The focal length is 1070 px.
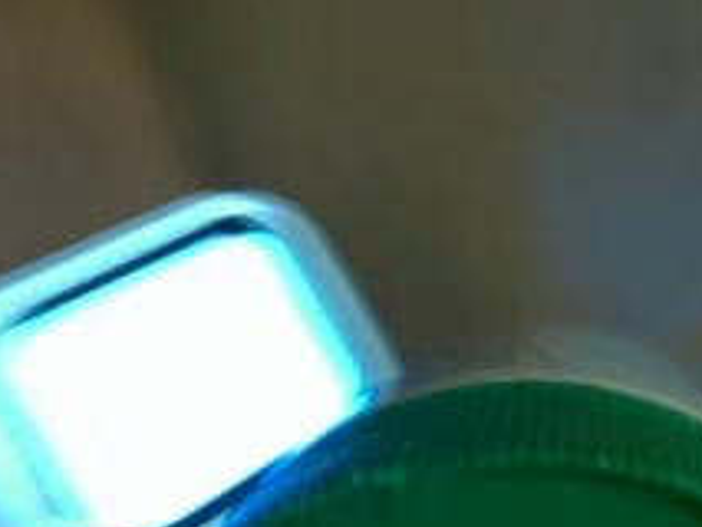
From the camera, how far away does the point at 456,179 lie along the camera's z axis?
0.35m

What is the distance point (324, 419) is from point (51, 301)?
7.6cm

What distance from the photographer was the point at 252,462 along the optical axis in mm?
289

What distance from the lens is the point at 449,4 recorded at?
0.35 m

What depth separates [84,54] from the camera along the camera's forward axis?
415 millimetres

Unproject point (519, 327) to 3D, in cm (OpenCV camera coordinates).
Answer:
(5.6, 2.1, 34.7)

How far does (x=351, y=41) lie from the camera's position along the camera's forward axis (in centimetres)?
37.5

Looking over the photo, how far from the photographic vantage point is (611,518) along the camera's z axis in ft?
0.22

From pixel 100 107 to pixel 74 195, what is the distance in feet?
0.13

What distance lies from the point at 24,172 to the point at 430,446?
331mm

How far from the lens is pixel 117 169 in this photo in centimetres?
40.4

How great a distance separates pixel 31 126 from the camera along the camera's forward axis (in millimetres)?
389

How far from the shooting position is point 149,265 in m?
0.29

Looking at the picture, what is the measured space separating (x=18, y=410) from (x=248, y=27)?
0.18 meters

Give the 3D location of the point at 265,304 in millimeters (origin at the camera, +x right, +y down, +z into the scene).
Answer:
(-22, 11, 302)

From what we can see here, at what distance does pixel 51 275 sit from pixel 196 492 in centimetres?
6.5

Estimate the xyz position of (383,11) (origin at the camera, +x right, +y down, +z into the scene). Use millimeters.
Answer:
(12, -85, 365)

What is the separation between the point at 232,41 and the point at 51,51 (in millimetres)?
63
